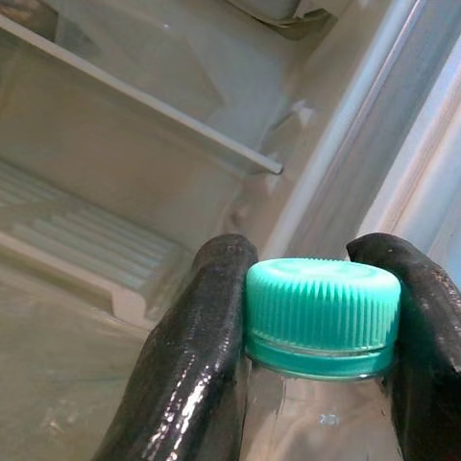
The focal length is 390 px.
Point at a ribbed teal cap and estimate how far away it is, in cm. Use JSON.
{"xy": [323, 305], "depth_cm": 6.5}
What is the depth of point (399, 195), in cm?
16.2
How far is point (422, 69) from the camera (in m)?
0.209
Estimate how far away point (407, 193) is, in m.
0.150
